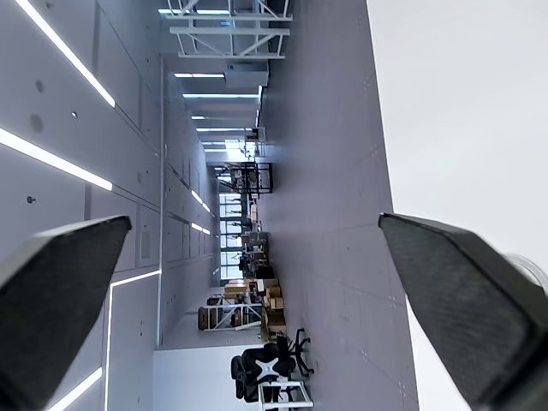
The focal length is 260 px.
Between point 431,193 and point 401,81, how much farther out is the latter?
A: 97 mm B: 54 mm C: 30 mm

B

What's the z-distance of point 403,257 from the camera?
A: 391 mm B: 182 mm C: 84 mm

C

Need depth of point 433,244 from the camera.
A: 109 mm B: 67 mm

B

